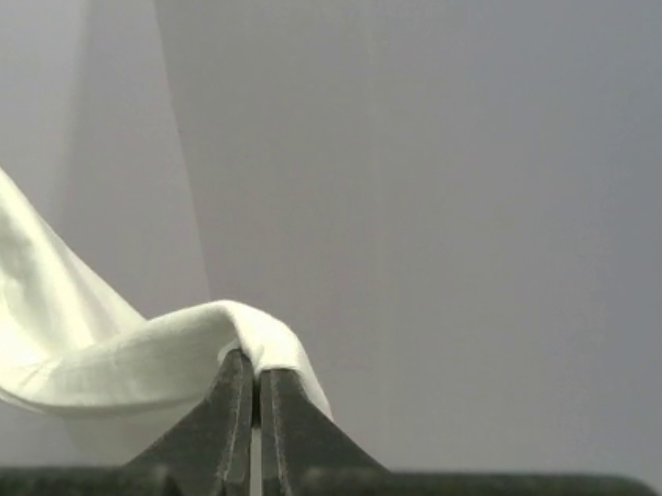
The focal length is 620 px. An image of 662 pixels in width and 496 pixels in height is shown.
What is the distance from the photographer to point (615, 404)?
65.8 centimetres

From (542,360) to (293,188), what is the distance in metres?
0.395

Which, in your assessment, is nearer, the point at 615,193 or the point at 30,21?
the point at 615,193

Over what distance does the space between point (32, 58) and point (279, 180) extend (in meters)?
0.370

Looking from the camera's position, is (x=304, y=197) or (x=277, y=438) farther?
(x=304, y=197)

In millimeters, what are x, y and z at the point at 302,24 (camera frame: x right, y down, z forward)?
(-36, -273, 769)

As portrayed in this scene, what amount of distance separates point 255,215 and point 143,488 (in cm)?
92.7

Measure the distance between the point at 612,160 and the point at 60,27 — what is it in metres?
0.693

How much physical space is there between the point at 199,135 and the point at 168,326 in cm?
84.1

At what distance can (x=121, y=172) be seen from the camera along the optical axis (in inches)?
36.56

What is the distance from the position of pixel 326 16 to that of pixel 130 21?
1.071 ft

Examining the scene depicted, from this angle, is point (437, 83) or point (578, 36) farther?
point (437, 83)

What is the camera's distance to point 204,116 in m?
0.951

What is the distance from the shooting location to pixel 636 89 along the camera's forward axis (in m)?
0.553

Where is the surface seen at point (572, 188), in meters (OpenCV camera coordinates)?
(0.229, -0.056, 0.618)

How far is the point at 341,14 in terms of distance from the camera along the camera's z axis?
0.726 meters

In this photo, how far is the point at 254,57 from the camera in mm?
838

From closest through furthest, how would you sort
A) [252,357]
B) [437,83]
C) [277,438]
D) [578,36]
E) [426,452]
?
[277,438], [252,357], [578,36], [437,83], [426,452]

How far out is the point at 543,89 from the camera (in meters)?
0.604

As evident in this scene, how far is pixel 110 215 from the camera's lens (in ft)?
3.046

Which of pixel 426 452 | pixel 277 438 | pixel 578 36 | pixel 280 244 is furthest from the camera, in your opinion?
pixel 280 244

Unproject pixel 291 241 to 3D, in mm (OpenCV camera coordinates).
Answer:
(-59, -9, 915)

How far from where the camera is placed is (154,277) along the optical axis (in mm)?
1010
